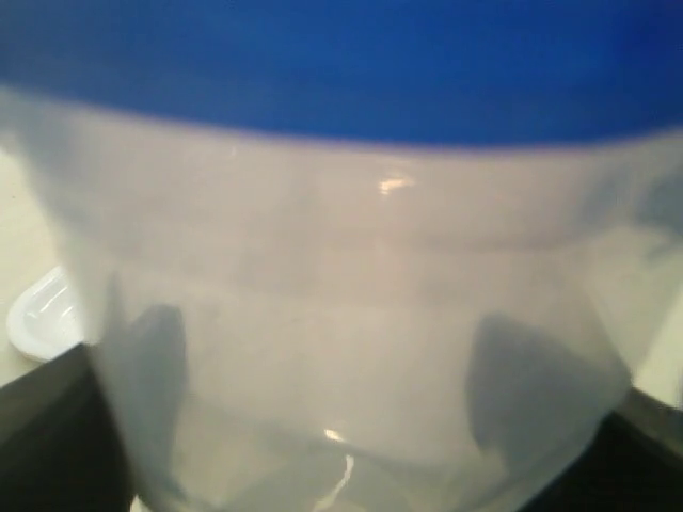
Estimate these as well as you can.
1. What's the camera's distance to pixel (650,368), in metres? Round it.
0.24 metres
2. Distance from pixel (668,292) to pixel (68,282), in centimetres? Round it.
32 centimetres
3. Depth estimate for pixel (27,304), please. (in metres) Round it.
0.24 metres
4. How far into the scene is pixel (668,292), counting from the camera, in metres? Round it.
0.29 metres
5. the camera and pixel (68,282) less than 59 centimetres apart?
Yes
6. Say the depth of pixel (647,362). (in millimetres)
245 millimetres
